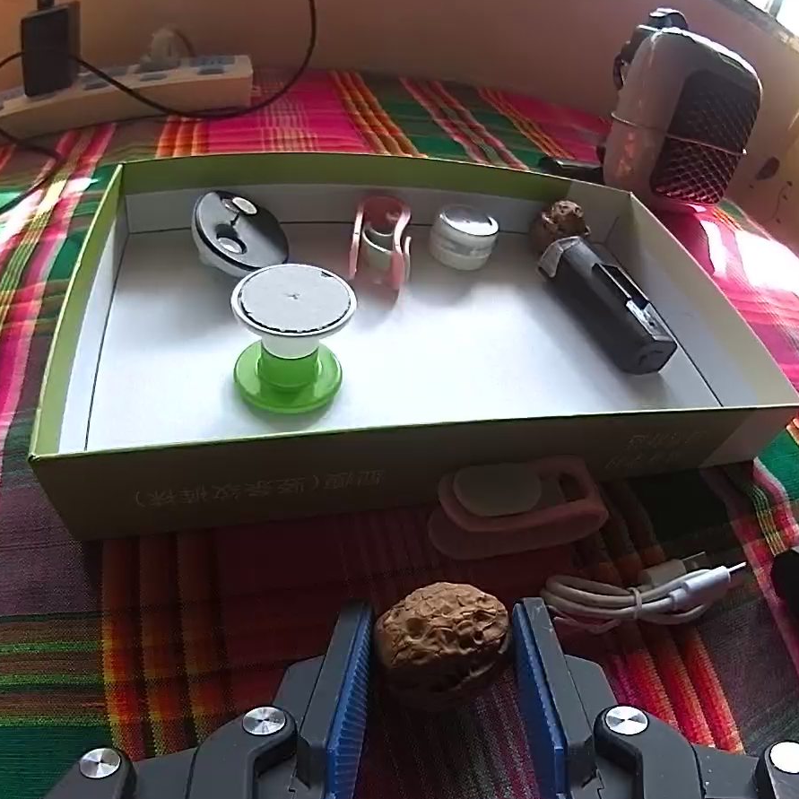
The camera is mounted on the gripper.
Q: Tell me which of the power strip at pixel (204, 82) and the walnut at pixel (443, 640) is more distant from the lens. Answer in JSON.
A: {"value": "power strip"}
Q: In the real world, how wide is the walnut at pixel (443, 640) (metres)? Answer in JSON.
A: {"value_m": 0.028}
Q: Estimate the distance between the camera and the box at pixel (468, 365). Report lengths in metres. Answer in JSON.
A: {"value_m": 0.188}
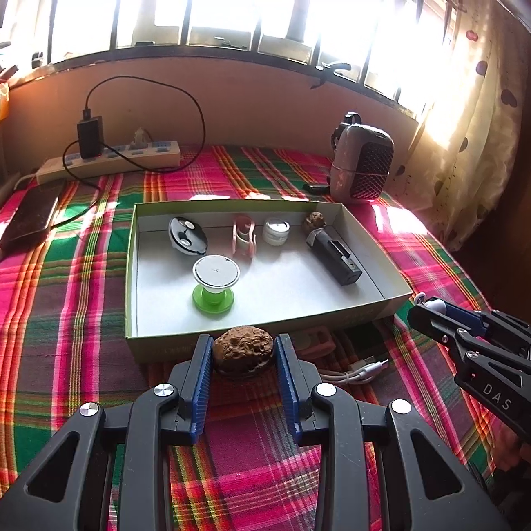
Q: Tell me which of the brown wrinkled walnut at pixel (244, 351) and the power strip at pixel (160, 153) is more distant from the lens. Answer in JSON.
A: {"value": "power strip"}
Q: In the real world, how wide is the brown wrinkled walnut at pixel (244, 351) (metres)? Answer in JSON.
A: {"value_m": 0.027}
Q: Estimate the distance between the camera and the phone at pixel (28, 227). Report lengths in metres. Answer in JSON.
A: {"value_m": 0.211}
